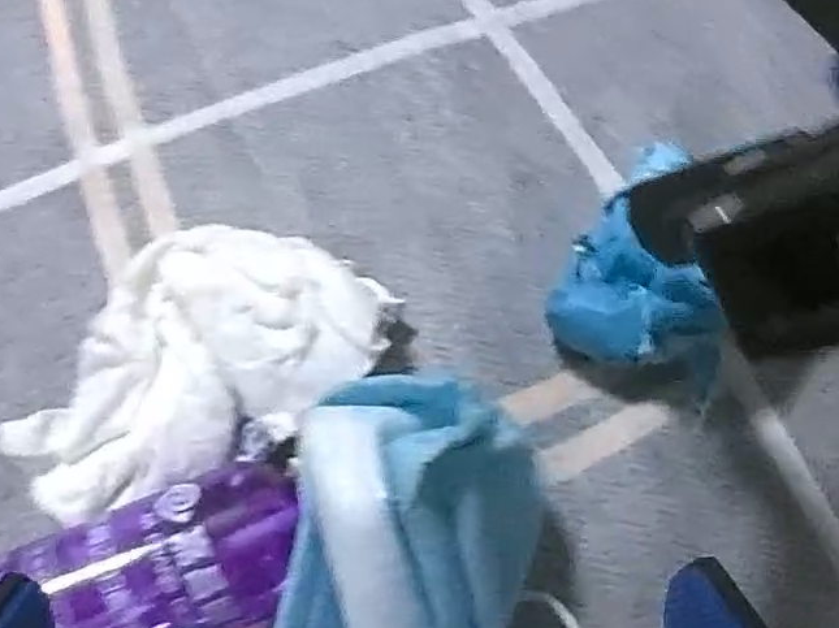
Query: With the purple bottle as the goal, is the required motion of the grey checked cloth at pixel (414, 60) to the left or to the right in the image? Format: JSON
Result: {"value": "left"}
Query: Does moving the light-blue face mask to where the white tissue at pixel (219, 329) is mean moving it farther from the camera or closer to the camera? Format: JSON
Result: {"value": "farther"}
Query: To end up at the white tissue, should the grey checked cloth at pixel (414, 60) be nudged left or right? Format: JSON
Result: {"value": "left"}
Query: The purple bottle doesn't move. Which direction in the frame, up or down, does the white tissue have to travel to reach it? Format: JSON
Result: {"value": "down"}
Query: Is the white tissue positioned on the right or on the left of the light-blue face mask, as seen in the image? Format: JSON
Result: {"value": "left"}
Query: Depth from the camera, the grey checked cloth at pixel (414, 60) as reference: is the purple bottle farther or closer? Format: JSON
Result: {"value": "closer"}
